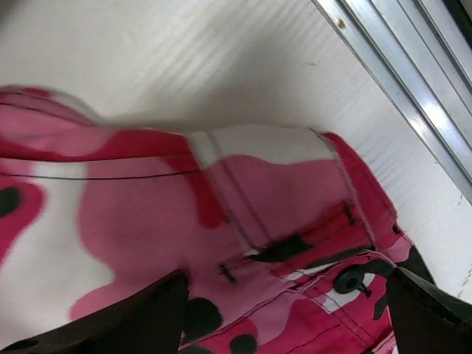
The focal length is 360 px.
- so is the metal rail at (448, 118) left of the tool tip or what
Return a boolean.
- false
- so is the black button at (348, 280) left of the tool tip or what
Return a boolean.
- false
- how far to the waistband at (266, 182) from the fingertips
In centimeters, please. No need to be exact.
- approximately 4 cm
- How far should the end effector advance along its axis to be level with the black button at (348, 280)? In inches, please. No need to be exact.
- approximately 1 in
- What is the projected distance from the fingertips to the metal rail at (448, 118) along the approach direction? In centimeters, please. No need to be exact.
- approximately 9 cm
